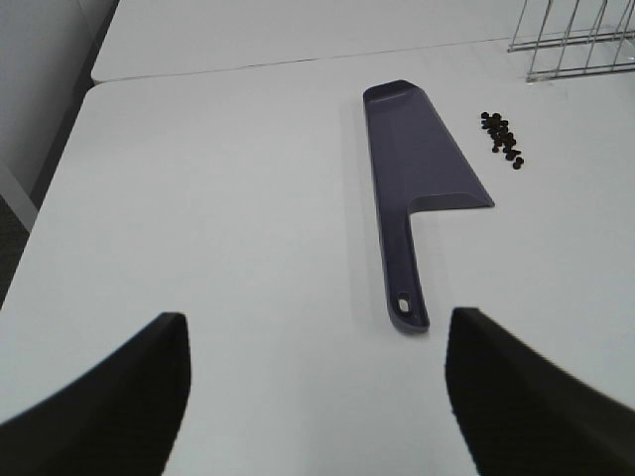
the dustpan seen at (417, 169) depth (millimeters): 493
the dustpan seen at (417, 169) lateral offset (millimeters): 107 right
